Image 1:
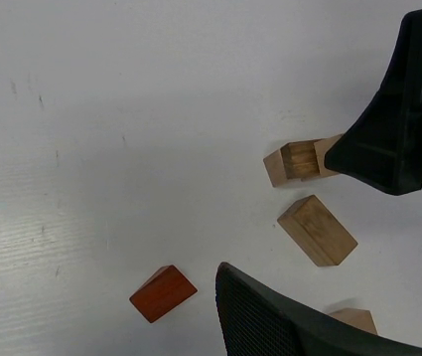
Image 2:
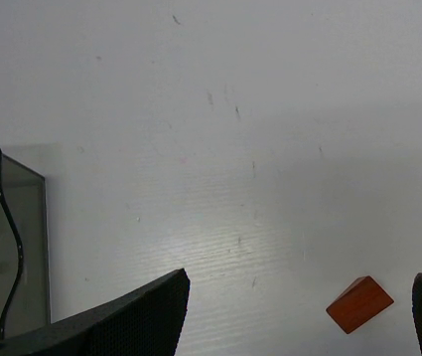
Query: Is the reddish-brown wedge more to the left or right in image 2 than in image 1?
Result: right
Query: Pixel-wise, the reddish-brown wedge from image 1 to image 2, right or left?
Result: right
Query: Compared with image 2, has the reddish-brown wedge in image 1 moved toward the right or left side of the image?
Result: left
